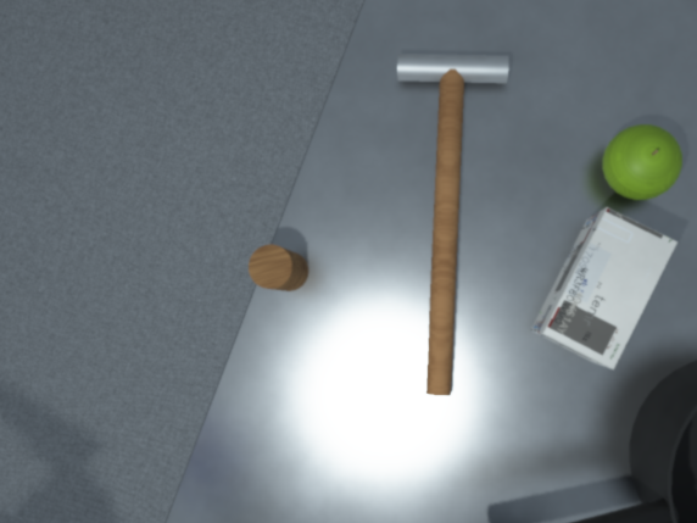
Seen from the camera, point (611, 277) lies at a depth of 53.7 cm.
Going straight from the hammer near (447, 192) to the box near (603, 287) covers 17.3 cm.
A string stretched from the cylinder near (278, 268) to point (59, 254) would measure 124.2 cm.
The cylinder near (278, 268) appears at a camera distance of 58.9 cm.
